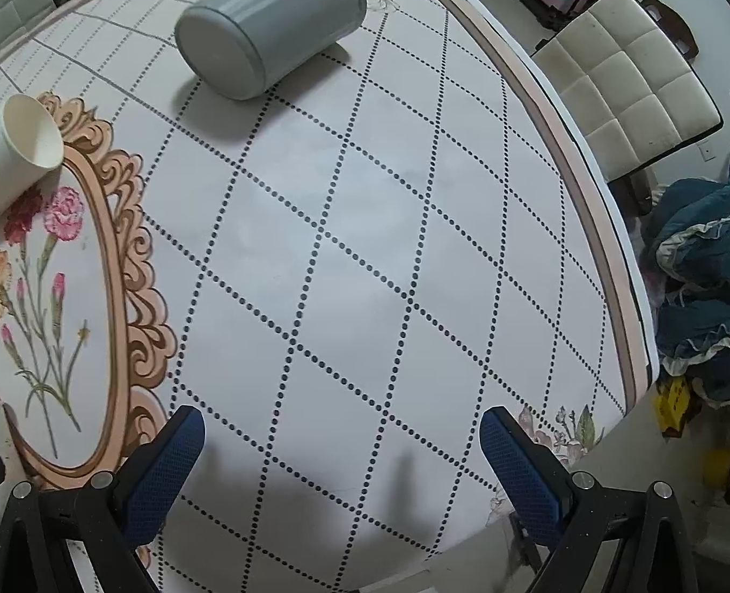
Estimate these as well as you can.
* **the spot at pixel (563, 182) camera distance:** 22.8 centimeters
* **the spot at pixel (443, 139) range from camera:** 20.6 centimeters
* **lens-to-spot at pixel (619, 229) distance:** 23.8 centimeters
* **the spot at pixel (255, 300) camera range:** 16.7 centimeters
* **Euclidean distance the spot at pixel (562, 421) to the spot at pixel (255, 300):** 22.2 centimeters
